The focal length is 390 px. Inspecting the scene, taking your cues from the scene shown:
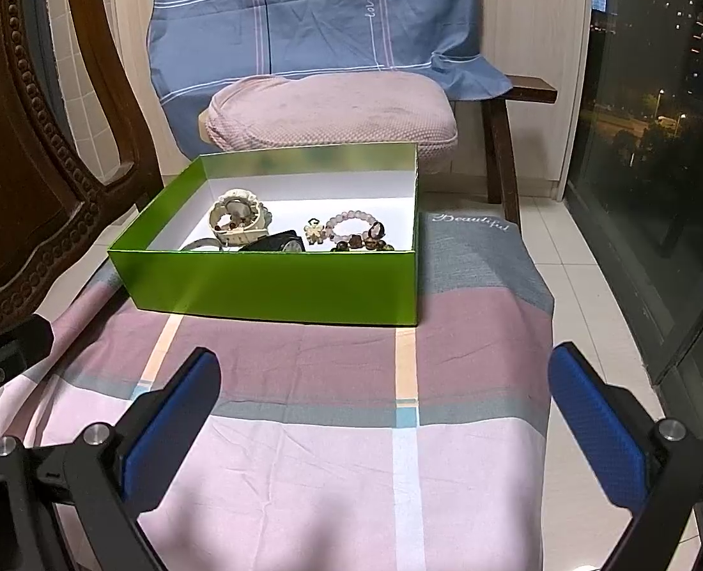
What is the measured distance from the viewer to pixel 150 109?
1.17 metres

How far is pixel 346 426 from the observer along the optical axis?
249 millimetres

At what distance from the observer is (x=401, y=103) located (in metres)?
0.53

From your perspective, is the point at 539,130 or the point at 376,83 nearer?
the point at 376,83

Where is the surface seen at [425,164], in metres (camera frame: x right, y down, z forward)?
(0.093, -0.153, 0.477)

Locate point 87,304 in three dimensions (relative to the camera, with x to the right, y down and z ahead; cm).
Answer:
(-25.4, 2.6, 31.6)

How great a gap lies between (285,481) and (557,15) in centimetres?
121.7

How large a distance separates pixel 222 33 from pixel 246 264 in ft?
3.08

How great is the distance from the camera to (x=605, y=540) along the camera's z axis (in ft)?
1.44

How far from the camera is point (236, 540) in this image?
0.19m

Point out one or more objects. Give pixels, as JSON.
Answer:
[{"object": "bead bracelets", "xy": [355, 231]}]

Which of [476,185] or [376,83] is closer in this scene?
[376,83]

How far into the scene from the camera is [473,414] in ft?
0.79

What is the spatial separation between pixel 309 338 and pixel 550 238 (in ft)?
3.31

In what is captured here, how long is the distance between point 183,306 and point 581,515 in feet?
2.14

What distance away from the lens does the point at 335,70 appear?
925 mm

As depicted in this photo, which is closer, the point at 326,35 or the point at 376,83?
the point at 376,83

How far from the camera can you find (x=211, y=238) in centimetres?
43.5
